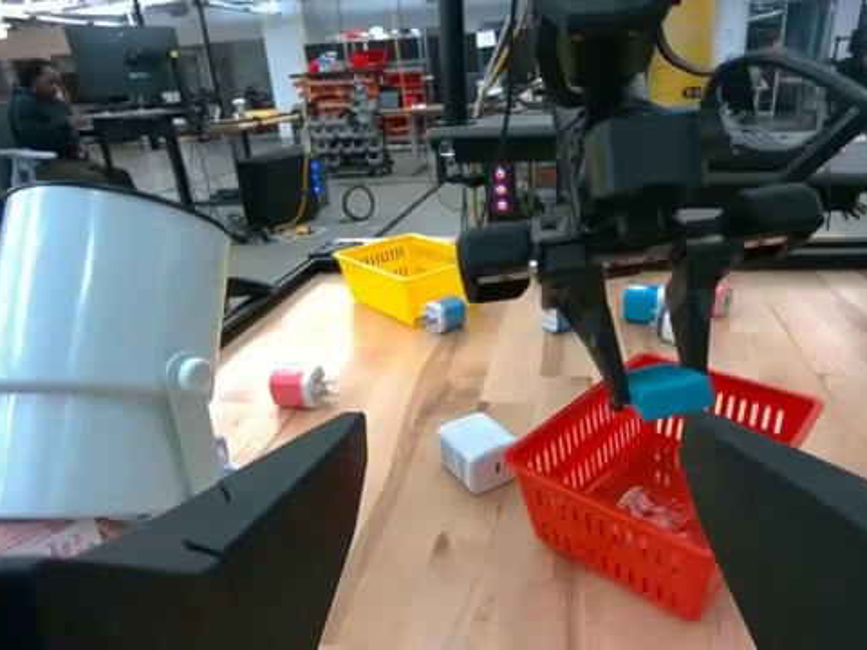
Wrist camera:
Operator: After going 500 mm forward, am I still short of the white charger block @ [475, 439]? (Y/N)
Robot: N
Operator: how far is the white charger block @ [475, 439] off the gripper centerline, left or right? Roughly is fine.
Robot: left 1 cm
